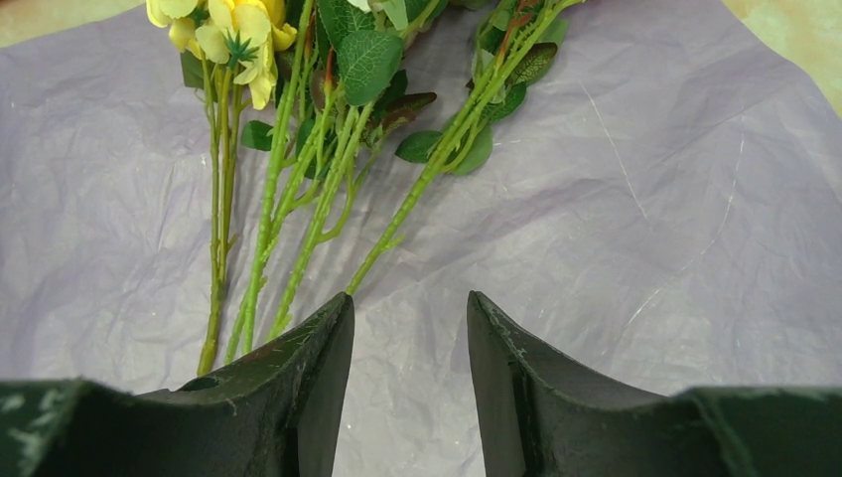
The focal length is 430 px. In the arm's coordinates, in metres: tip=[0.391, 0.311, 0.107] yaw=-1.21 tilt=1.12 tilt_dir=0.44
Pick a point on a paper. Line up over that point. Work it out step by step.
Paper: at (641, 226)
Where the gripper would land: (439, 317)
Error right in the image ≈ 0.106 m
Error up in the image ≈ 0.043 m
Image right, in the arm's axes = (cos(yaw), sin(yaw)) = (cos(-1.21), sin(-1.21)) = (0.353, -0.936)
Image up, in the arm's axes = (-sin(yaw), cos(yaw)) = (0.936, 0.353)
Move = error right * image right + error up * image up = 0.106 * (0.353, -0.936) + 0.043 * (0.936, 0.353) = (0.078, -0.084) m
Goal = tip + move = (0.391, 0.311) + (0.078, -0.084) = (0.469, 0.227) m
Length of the move = sqrt(0.078^2 + (-0.084)^2) = 0.115 m
Lined up already (within 0.02 m)? 0.115 >= 0.02, so no
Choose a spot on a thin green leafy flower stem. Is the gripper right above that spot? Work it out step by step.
Thin green leafy flower stem: at (475, 104)
Where the gripper would land: (439, 317)
Error right in the image ≈ 0.024 m
Error up in the image ≈ 0.109 m
Image right, in the arm's axes = (cos(yaw), sin(yaw)) = (cos(-1.21), sin(-1.21)) = (0.353, -0.936)
Image up, in the arm's axes = (-sin(yaw), cos(yaw)) = (0.936, 0.353)
Move = error right * image right + error up * image up = 0.024 * (0.353, -0.936) + 0.109 * (0.936, 0.353) = (0.110, 0.016) m
Goal = tip + move = (0.391, 0.311) + (0.110, 0.016) = (0.501, 0.327) m
Length of the move = sqrt(0.110^2 + 0.016^2) = 0.111 m
Lined up (within 0.02 m)? 0.111 >= 0.02, so no
